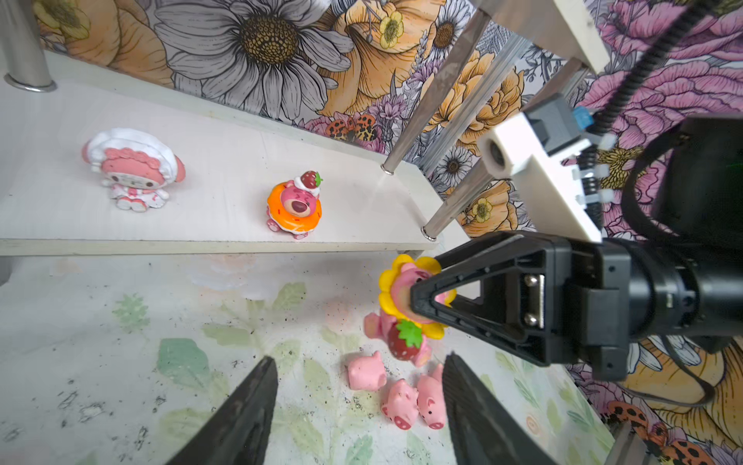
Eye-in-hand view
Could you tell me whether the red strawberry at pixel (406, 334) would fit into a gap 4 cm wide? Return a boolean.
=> true
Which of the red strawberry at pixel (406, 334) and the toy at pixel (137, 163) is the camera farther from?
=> the toy
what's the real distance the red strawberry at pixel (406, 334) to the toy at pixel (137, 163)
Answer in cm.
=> 21.8 cm
